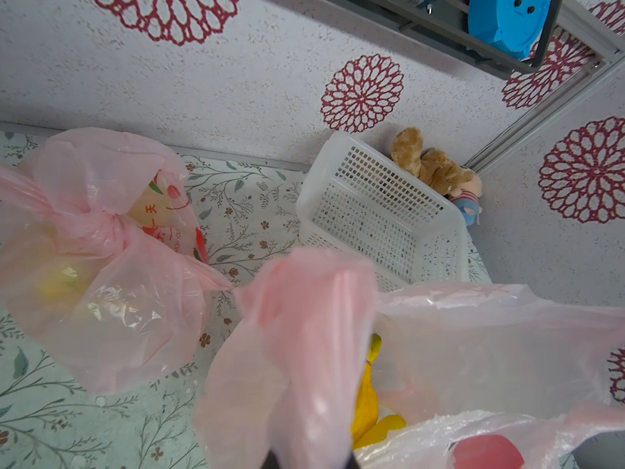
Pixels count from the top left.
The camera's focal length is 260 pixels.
### Taking 40 cm as the threshold, is the surface at x=425, y=136 beyond it from the camera? Return a boolean.
true

### Please tell me the depth of the surface at x=197, y=174 as seen from the camera. In centimetres, please. Digits only.
49.4

### How far is the surface at x=300, y=49 from the surface at x=168, y=337? In centimetres, please. Digits only.
42.5

